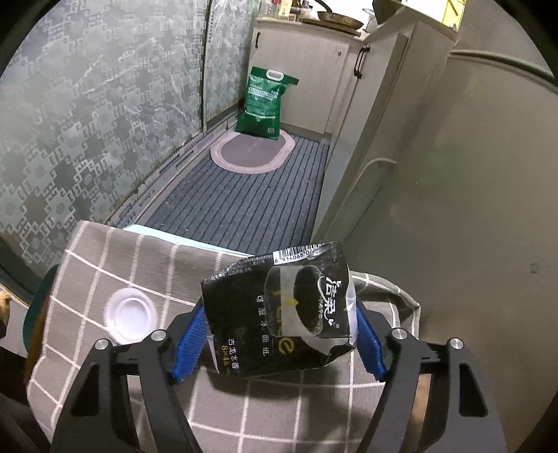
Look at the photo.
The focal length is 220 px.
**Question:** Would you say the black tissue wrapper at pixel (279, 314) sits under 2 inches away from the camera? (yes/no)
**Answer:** no

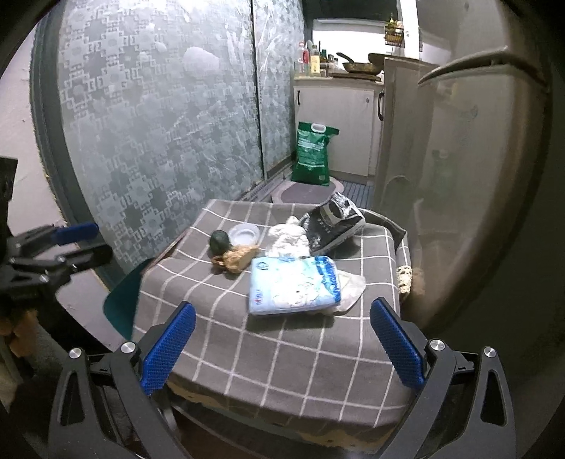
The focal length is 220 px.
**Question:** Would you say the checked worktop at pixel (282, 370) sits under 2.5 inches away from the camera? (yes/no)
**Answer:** no

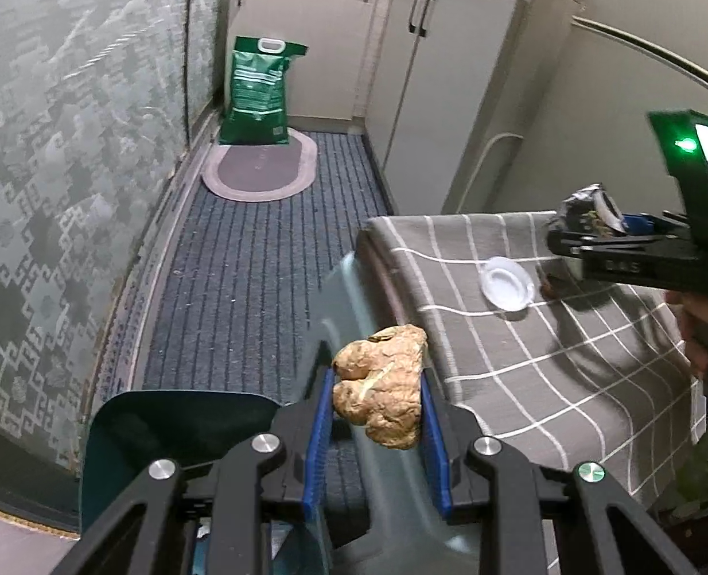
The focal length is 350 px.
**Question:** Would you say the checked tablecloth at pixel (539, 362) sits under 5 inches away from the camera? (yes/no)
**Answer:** no

